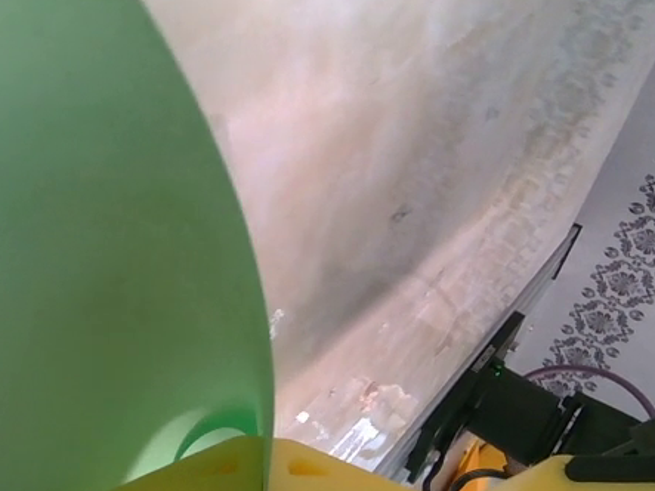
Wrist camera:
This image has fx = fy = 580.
what's the real distance the spot at pixel column 645, row 382 to the spot at pixel column 567, row 132
[m] Tell me briefly.
Answer: Around 0.546 meters, point to point.
What distance is there between the spot at pixel column 382, row 212 and the spot at pixel column 61, row 119? [m] Tell me briefly.
Answer: Just about 0.105 meters.
Who's farther from the camera here, the spot at pixel column 645, row 382 or the spot at pixel column 475, row 317? Tell me briefly.
Answer: The spot at pixel column 645, row 382 lies farther out.
